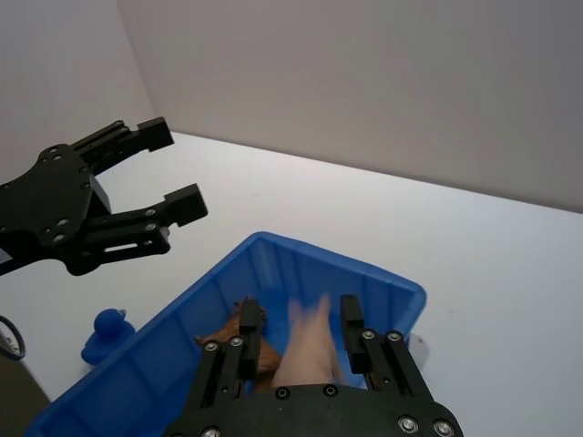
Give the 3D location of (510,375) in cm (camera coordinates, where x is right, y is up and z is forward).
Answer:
(17.6, -12.5, 28.4)

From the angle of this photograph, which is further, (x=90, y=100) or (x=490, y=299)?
(x=90, y=100)

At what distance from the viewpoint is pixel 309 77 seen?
0.559 meters

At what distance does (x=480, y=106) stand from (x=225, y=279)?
364mm

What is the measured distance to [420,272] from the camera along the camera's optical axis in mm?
387

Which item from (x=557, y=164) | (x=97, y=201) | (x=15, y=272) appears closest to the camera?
(x=97, y=201)

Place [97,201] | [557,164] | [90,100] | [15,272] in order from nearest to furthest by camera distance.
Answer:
1. [97,201]
2. [557,164]
3. [15,272]
4. [90,100]

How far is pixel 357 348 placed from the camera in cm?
14.4

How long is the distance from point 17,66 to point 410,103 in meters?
0.673

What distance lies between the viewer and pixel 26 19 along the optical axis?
2.038 ft

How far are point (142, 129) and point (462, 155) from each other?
412mm

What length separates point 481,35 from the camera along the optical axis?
1.287ft

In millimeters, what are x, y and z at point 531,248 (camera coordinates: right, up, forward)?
(263, -33, 388)

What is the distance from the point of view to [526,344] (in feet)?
0.993

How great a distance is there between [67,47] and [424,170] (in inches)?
27.47

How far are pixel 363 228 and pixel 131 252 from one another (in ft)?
1.084

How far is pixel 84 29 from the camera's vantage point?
2.296 ft

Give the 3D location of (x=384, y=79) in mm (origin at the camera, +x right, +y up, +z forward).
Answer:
(129, 190, 488)

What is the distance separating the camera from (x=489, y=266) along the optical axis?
0.378 m

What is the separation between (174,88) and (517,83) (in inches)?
25.60

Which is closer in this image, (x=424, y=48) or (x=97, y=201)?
(x=97, y=201)

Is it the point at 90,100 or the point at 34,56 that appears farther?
the point at 90,100

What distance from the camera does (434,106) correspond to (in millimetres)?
468
